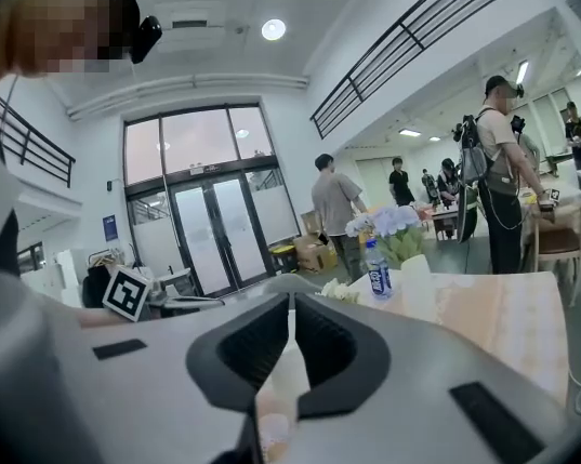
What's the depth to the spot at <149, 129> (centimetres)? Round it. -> 269
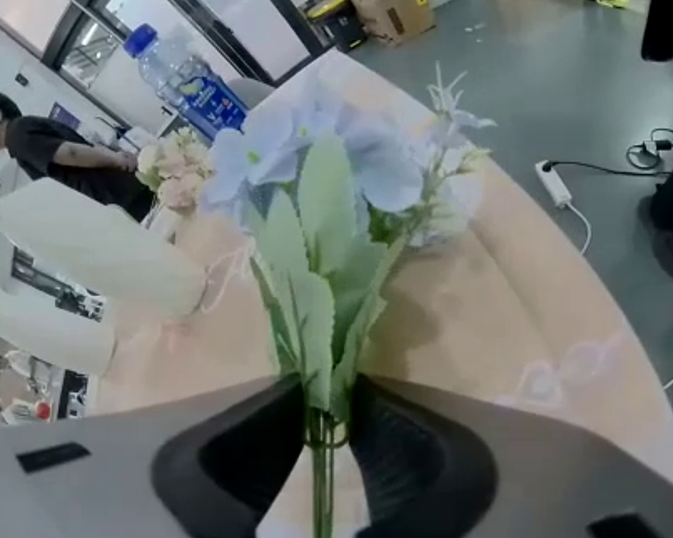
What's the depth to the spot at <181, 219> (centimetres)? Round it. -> 37
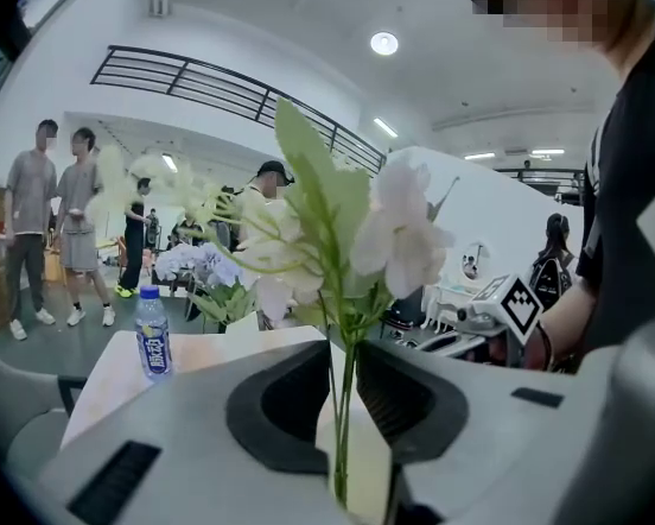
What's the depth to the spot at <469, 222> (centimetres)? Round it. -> 227
